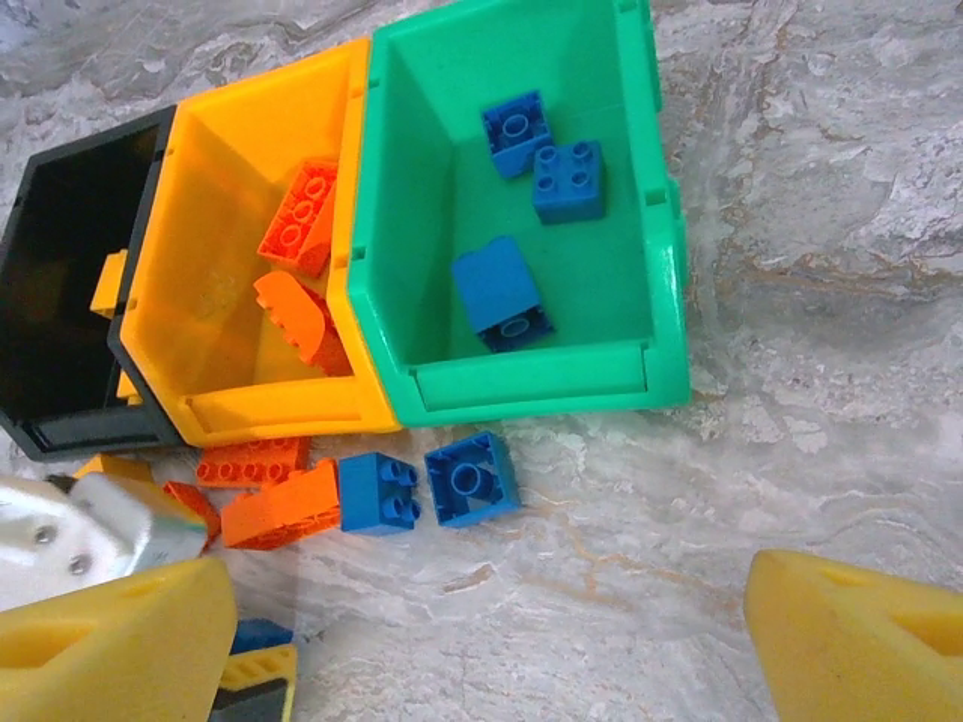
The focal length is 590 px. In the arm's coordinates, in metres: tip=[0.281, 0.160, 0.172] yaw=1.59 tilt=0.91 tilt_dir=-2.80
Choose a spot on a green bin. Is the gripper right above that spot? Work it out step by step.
Green bin: pixel (519, 384)
Going straight down, the gripper lands at: (644, 598)
Error right in the image ~ -0.031 m
Error up in the image ~ 0.079 m
Image right, in the arm's axes = (cos(yaw), sin(yaw)) = (cos(1.59), sin(1.59)) = (-0.019, 1.000)
Image up, in the arm's axes = (-sin(yaw), cos(yaw)) = (-1.000, -0.019)
Move = error right * image right + error up * image up = -0.031 * (-0.019, 1.000) + 0.079 * (-1.000, -0.019) = (-0.078, -0.033) m
Goal = tip + move = (0.281, 0.160) + (-0.078, -0.033) = (0.203, 0.127) m
Length of the move = sqrt((-0.078)**2 + (-0.033)**2) = 0.085 m
Lined up (within 0.02 m)? 0.085 >= 0.02, so no
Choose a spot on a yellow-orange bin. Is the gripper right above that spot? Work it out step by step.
Yellow-orange bin: pixel (243, 408)
Going straight down, the gripper lands at: (644, 598)
Error right in the image ~ -0.167 m
Error up in the image ~ 0.087 m
Image right, in the arm's axes = (cos(yaw), sin(yaw)) = (cos(1.59), sin(1.59)) = (-0.019, 1.000)
Image up, in the arm's axes = (-sin(yaw), cos(yaw)) = (-1.000, -0.019)
Move = error right * image right + error up * image up = -0.167 * (-0.019, 1.000) + 0.087 * (-1.000, -0.019) = (-0.084, -0.169) m
Goal = tip + move = (0.281, 0.160) + (-0.084, -0.169) = (0.197, -0.009) m
Length of the move = sqrt((-0.084)**2 + (-0.169)**2) = 0.189 m
Lined up (within 0.02 m)? 0.189 >= 0.02, so no
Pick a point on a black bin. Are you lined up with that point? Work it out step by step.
Black bin: pixel (60, 436)
Going straight down, the gripper lands at: (644, 598)
Error right in the image ~ -0.304 m
Error up in the image ~ 0.091 m
Image right, in the arm's axes = (cos(yaw), sin(yaw)) = (cos(1.59), sin(1.59)) = (-0.019, 1.000)
Image up, in the arm's axes = (-sin(yaw), cos(yaw)) = (-1.000, -0.019)
Move = error right * image right + error up * image up = -0.304 * (-0.019, 1.000) + 0.091 * (-1.000, -0.019) = (-0.085, -0.306) m
Goal = tip + move = (0.281, 0.160) + (-0.085, -0.306) = (0.196, -0.146) m
Length of the move = sqrt((-0.085)**2 + (-0.306)**2) = 0.318 m
Lined up (within 0.02 m)? 0.318 >= 0.02, so no
